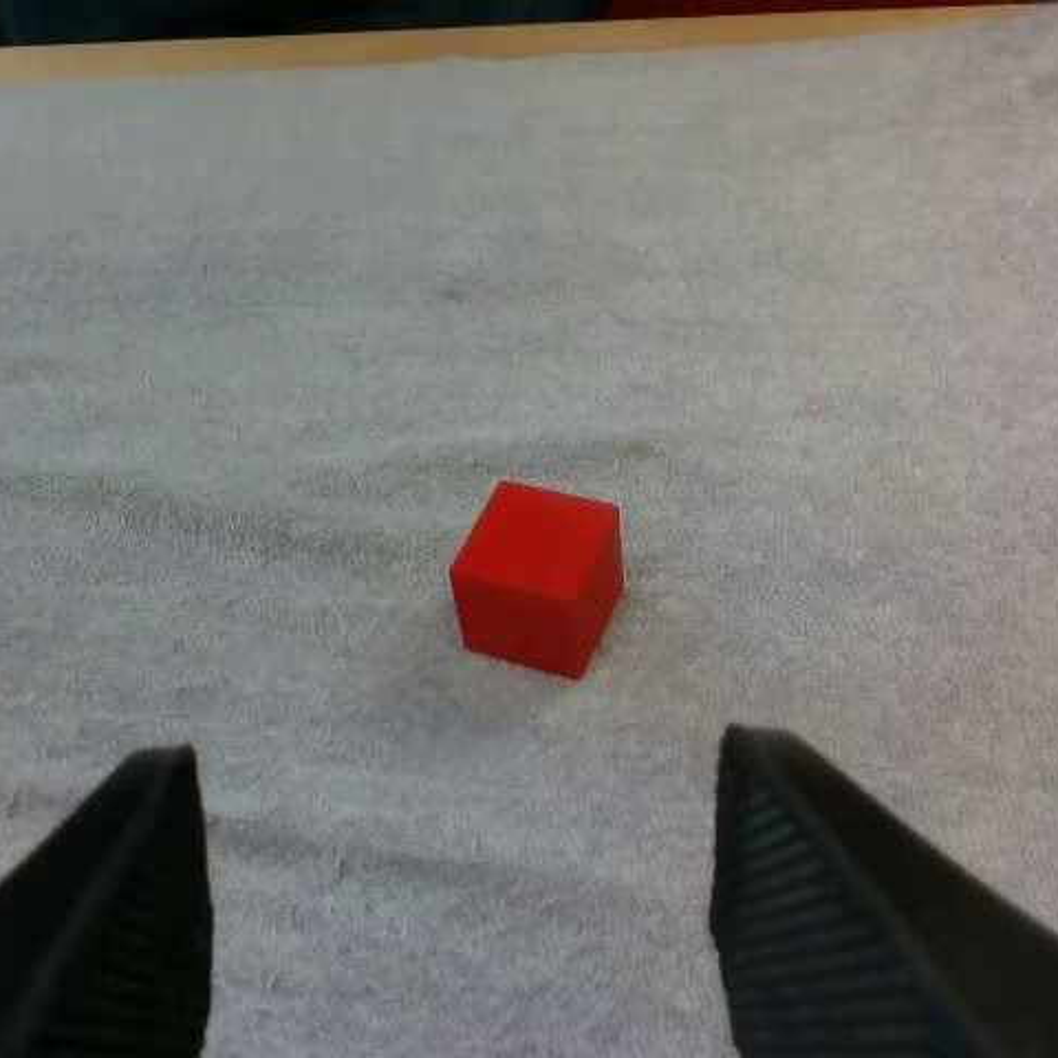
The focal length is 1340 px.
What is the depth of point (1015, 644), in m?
0.395
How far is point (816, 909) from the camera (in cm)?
10.0
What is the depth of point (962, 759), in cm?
37.0
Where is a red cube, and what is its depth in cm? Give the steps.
Location: (538, 578)
Edge pixels: (514, 662), (561, 492)
Size in pixels = sqrt((561 - 514)**2 + (662 - 492)**2) = 176 px
Actual size ~ 5.4 cm
Depth = focal length * actual size / size in pixels = 1340 * 5.4 / 176 = 41.1 cm
